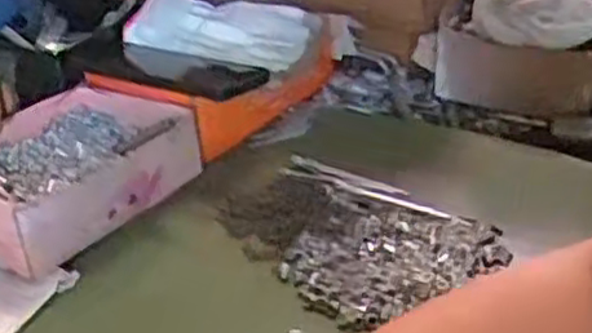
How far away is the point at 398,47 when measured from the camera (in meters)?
0.788

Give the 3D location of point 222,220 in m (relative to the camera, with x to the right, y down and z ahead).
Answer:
(-0.053, 0.039, 0.618)

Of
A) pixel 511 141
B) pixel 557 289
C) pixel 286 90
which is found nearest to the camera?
pixel 557 289

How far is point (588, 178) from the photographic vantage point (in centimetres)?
63.5

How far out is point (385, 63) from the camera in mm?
781

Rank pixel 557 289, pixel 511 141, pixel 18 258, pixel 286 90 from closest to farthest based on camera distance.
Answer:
pixel 557 289 → pixel 18 258 → pixel 511 141 → pixel 286 90

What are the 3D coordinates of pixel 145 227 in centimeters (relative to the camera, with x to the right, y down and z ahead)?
(-10.9, 4.4, 61.5)

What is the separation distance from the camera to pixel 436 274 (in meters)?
0.539

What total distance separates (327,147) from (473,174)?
4.70 inches

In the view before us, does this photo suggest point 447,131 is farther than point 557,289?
Yes

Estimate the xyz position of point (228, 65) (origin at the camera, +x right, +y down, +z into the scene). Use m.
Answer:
(-0.060, -0.089, 0.752)

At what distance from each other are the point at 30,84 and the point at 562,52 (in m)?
0.442

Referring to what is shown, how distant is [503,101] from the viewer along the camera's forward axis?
0.734 m

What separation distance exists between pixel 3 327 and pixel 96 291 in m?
0.065

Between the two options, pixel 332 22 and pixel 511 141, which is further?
pixel 332 22

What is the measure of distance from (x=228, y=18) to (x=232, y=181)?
197mm

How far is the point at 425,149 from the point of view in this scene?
68.6cm

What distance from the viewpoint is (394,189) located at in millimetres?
638

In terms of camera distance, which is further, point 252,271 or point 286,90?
point 286,90

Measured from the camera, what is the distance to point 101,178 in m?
0.592

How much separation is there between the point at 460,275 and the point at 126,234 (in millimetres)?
233

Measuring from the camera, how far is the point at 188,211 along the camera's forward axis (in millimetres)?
629

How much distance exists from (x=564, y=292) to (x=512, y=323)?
2.5cm
